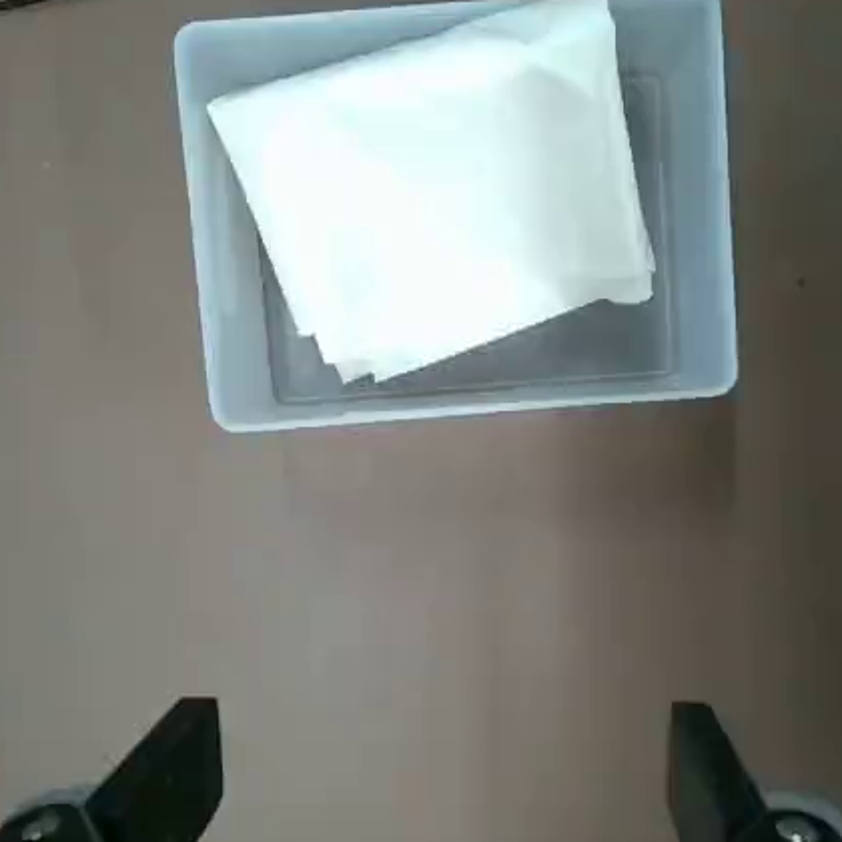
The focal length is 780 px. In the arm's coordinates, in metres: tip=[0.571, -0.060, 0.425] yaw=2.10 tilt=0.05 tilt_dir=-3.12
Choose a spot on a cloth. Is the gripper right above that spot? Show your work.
Cloth: pixel (440, 179)
Where the gripper would land: (475, 482)
Gap right in the picture ≈ -0.021 m
Gap up in the picture ≈ 0.196 m
Picture right, in the arm's axes = (cos(yaw), sin(yaw)) = (cos(2.10), sin(2.10)) = (-0.505, 0.863)
Picture up, in the arm's axes = (-sin(yaw), cos(yaw)) = (-0.863, -0.505)
Move = gap right × picture right + gap up × picture up = -0.021 × (-0.505, 0.863) + 0.196 × (-0.863, -0.505) = (-0.159, -0.117) m
Goal = tip + move = (0.571, -0.060) + (-0.159, -0.117) = (0.412, -0.177) m
Distance to move = √((-0.159)² + (-0.117)²) = 0.197 m
Lined up (within 0.02 m)? 0.197 ≥ 0.02, so no
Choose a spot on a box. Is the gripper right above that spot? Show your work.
Box: pixel (448, 405)
Where the gripper would land: (475, 482)
Gap right in the picture ≈ -0.016 m
Gap up in the picture ≈ 0.057 m
Picture right, in the arm's axes = (cos(yaw), sin(yaw)) = (cos(2.10), sin(2.10)) = (-0.505, 0.863)
Picture up, in the arm's axes = (-sin(yaw), cos(yaw)) = (-0.863, -0.505)
Move = gap right × picture right + gap up × picture up = -0.016 × (-0.505, 0.863) + 0.057 × (-0.863, -0.505) = (-0.041, -0.043) m
Goal = tip + move = (0.571, -0.060) + (-0.041, -0.043) = (0.530, -0.103) m
Distance to move = √((-0.041)² + (-0.043)²) = 0.059 m
Lined up (within 0.02 m)? 0.059 ≥ 0.02, so no
